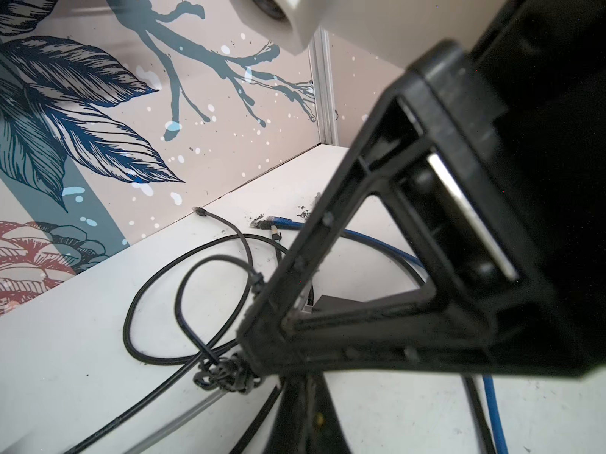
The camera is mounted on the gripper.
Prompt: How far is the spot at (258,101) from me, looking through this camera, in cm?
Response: 60.7

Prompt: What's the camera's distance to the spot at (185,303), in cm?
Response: 32.0

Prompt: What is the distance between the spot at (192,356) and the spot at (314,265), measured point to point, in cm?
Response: 24.2

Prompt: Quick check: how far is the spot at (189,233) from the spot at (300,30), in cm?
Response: 42.8

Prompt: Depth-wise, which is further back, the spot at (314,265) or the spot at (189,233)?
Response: spot at (189,233)

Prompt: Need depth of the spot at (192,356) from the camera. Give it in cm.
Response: 25.4

